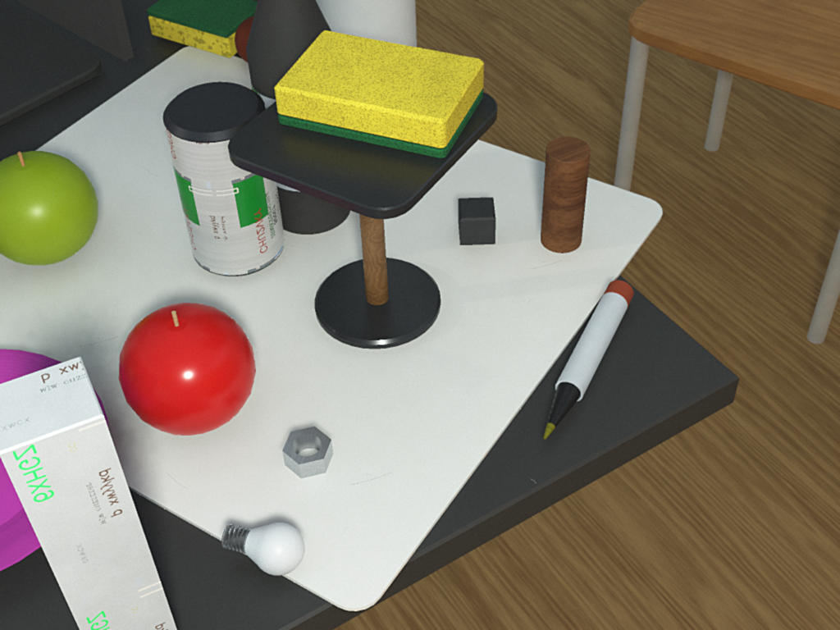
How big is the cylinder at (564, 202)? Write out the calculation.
Real size ≈ 8.5 cm
Edges: (561, 253), (569, 136)
Apparent size = √((569 - 561)² + (253 - 136)²) = 117 px
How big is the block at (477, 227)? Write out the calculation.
Real size ≈ 3.3 cm
Edges: (477, 198), (477, 244)
Apparent size = 244 - 198 = 46 px
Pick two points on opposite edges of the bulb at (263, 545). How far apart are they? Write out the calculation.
Real size ≈ 2.3 cm
Edges: (263, 527), (263, 570)
Apparent size = 570 - 527 = 43 px
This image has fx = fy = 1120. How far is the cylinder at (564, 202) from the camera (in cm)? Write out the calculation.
Distance from the camera = focal length · real size / apparent size = 1120 · 8.5 / 117 = 81.4 cm
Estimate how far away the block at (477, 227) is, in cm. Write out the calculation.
Distance from the camera = focal length · real size / apparent size = 1120 · 3.3 / 46 = 80.3 cm
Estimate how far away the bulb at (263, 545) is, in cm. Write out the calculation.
Distance from the camera = focal length · real size / apparent size = 1120 · 2.3 / 43 = 59.9 cm
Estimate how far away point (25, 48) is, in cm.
100.2
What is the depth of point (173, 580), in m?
0.616
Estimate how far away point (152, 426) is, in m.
0.662
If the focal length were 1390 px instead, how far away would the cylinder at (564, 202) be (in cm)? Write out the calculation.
Distance from the camera = focal length · real size / apparent size = 1390 · 8.5 / 117 = 101.0 cm
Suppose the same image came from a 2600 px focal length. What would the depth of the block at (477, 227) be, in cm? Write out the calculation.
Distance from the camera = focal length · real size / apparent size = 2600 · 3.3 / 46 = 186.5 cm
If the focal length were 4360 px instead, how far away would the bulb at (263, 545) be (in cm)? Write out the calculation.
Distance from the camera = focal length · real size / apparent size = 4360 · 2.3 / 43 = 233.2 cm
